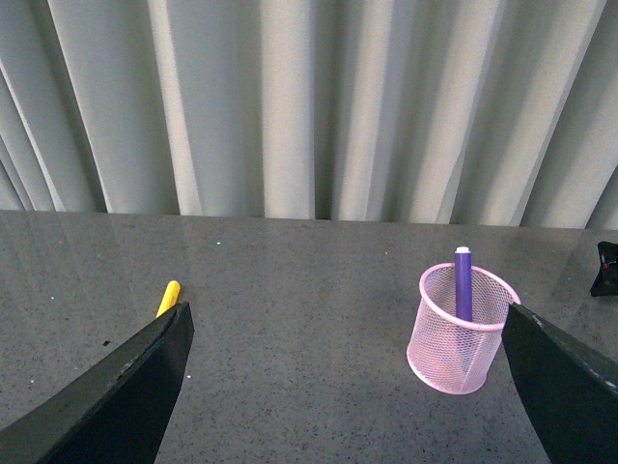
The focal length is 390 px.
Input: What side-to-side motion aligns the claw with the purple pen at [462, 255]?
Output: Probably 139 mm to the right.
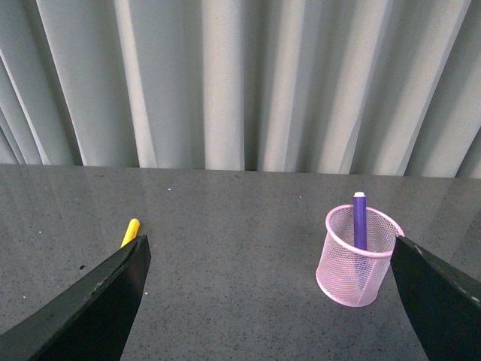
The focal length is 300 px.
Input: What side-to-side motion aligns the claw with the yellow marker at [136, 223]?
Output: Probably 173 mm to the left.
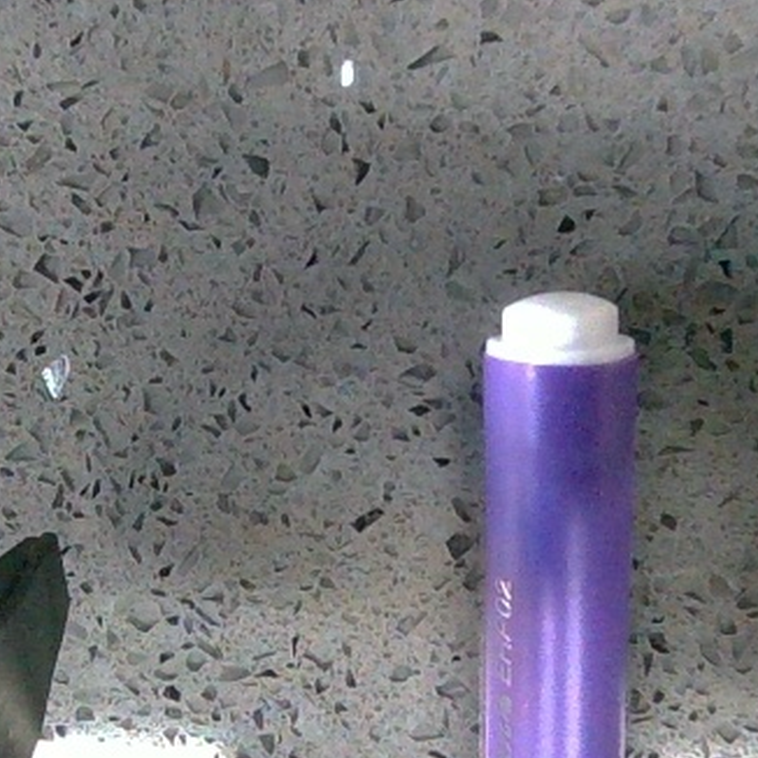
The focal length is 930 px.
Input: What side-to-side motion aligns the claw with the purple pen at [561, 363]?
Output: Probably 12 mm to the right.
